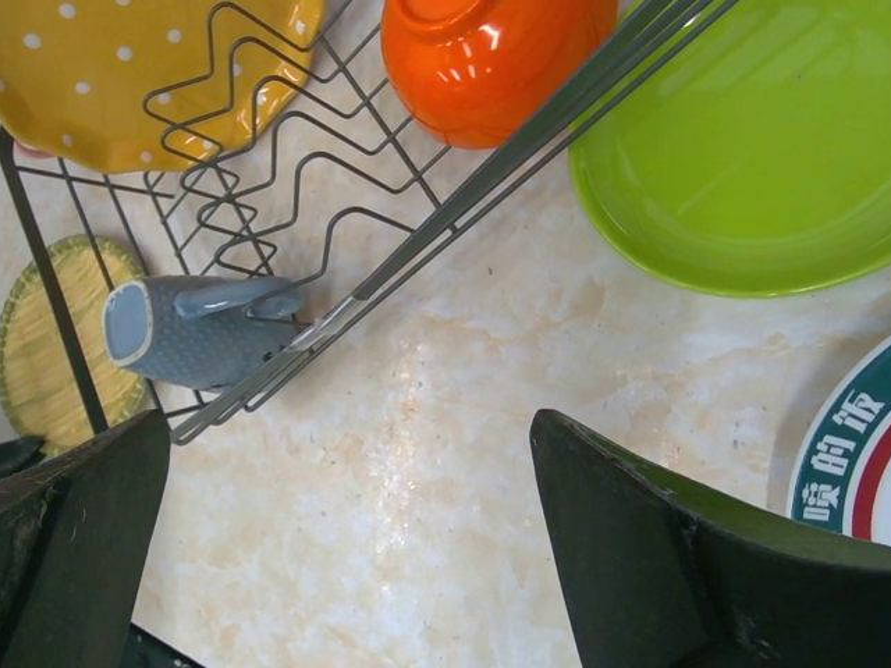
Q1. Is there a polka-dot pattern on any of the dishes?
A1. Yes, on the yellow one.

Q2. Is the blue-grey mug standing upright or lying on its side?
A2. The blue-grey mug is lying on its side.

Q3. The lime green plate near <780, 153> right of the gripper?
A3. Yes.

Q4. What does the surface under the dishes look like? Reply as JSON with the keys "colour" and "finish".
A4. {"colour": "cream with tan patches", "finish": "shiny, marble-like"}

